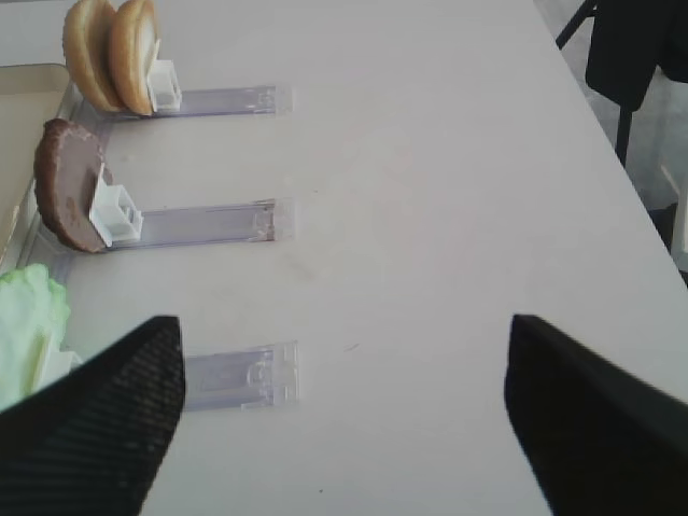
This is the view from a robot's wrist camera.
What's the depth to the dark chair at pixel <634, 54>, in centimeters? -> Measured from the camera, the dark chair at pixel <634, 54> is 99.6 cm away.
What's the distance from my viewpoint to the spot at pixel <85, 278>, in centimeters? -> In this image, the depth of the spot at pixel <85, 278> is roughly 33.7 cm.
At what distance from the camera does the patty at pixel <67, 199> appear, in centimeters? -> The camera sees the patty at pixel <67, 199> at a depth of 30.1 cm.
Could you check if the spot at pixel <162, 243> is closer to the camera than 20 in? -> yes
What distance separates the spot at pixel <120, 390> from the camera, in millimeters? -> From the lens, the spot at pixel <120, 390> is about 92 mm away.
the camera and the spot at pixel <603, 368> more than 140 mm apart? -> no
